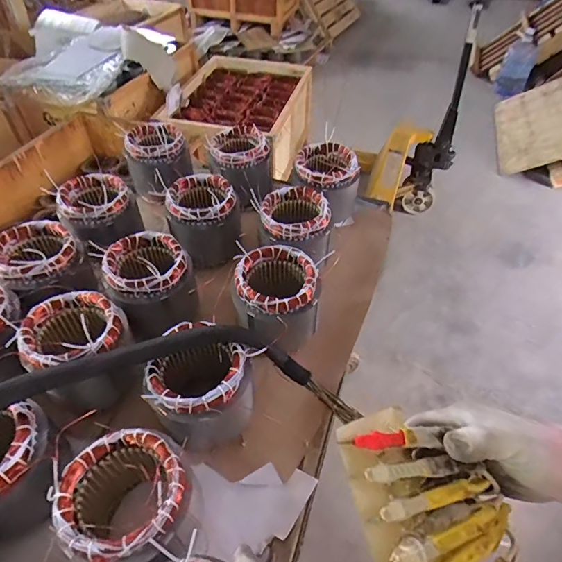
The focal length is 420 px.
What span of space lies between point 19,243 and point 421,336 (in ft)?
5.587

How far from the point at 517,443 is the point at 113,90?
2.492 meters

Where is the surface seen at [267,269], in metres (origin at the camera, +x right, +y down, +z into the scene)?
(-0.026, -0.022, 0.787)

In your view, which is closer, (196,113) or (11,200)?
(11,200)

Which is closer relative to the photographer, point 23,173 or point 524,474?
point 524,474

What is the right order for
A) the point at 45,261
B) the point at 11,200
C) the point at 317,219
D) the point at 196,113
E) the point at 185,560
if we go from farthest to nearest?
the point at 196,113 > the point at 11,200 > the point at 317,219 > the point at 45,261 > the point at 185,560

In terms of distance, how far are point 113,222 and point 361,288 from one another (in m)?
0.538

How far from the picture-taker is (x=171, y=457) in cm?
49.8

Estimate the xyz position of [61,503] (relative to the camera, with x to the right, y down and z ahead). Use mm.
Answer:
(-247, 251, 469)

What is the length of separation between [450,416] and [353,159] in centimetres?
73.6

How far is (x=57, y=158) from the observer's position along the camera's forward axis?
197.8 cm

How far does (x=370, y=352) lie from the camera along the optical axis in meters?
1.838

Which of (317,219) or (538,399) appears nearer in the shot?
(317,219)

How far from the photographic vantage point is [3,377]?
2.244ft

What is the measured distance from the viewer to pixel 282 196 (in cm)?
91.0

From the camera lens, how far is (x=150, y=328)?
78.9 centimetres

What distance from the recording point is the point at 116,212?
0.872 meters

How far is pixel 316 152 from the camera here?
3.445 feet

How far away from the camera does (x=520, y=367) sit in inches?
74.49

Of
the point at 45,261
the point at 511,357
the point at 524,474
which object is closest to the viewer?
the point at 524,474

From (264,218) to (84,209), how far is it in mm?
365

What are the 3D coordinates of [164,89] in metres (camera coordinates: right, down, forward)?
(-0.709, -1.167, 2.539)

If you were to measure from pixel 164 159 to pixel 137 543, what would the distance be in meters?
0.837
